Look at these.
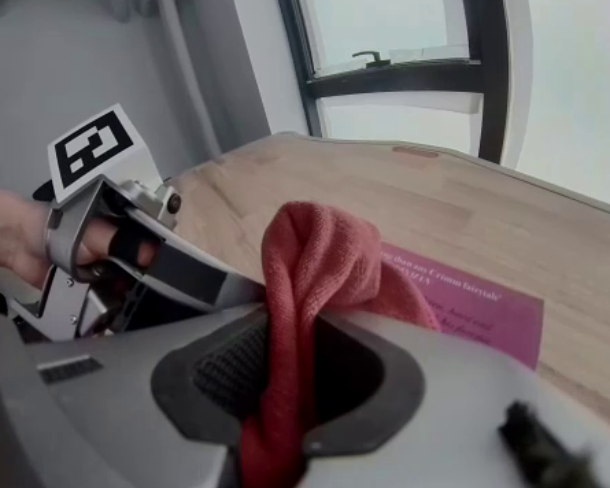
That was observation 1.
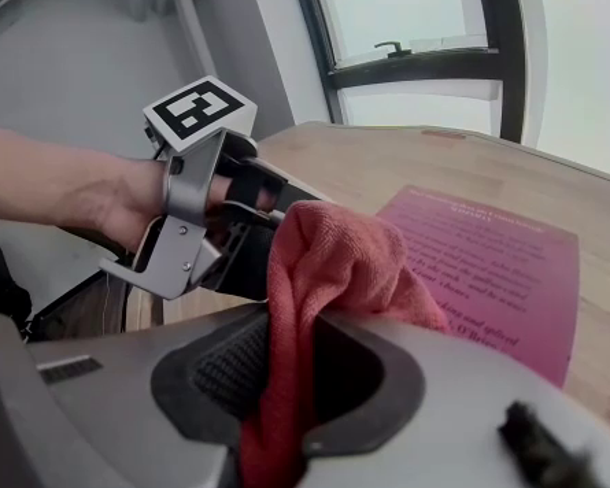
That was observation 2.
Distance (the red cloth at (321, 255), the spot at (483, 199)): 280 mm.
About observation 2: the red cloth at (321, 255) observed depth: 99 mm.
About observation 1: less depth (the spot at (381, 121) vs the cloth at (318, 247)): The cloth at (318, 247).
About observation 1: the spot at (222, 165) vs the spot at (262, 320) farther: The spot at (222, 165).
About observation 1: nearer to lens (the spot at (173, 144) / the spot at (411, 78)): The spot at (411, 78).
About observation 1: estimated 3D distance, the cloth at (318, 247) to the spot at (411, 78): 848 mm.
